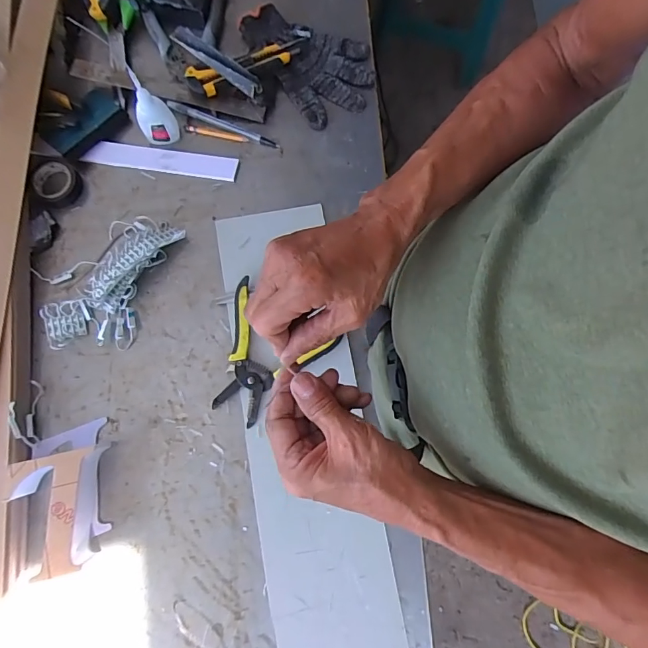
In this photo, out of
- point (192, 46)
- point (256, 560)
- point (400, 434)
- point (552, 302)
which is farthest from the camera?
point (192, 46)

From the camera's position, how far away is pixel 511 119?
33.7 centimetres

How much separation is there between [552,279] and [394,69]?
1328mm

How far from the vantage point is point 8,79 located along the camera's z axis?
523 mm

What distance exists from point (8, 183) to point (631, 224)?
62.7cm

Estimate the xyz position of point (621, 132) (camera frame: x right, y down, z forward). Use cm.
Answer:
(14.3, -9.2, 21.0)

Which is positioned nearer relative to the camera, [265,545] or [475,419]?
[475,419]

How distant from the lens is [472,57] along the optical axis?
140.4cm

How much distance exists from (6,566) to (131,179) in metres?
0.462

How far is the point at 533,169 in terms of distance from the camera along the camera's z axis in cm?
28.5

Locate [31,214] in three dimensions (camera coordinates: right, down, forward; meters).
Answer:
(-0.365, -0.137, 0.545)

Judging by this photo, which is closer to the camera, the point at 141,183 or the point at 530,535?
the point at 530,535

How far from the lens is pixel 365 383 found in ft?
1.747

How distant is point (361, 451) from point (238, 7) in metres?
0.630

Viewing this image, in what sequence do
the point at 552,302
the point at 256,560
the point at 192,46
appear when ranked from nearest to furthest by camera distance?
1. the point at 552,302
2. the point at 256,560
3. the point at 192,46

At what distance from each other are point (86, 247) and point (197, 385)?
0.226 meters

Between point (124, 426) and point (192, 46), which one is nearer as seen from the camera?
point (124, 426)

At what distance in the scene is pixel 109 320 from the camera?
52.8 cm

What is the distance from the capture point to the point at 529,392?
27.1cm

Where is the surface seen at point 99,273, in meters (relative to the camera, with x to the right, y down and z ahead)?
(-0.268, -0.060, 0.520)

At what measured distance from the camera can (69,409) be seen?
1.672 ft

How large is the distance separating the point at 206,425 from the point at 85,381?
154 millimetres

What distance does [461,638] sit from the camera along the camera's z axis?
1149mm
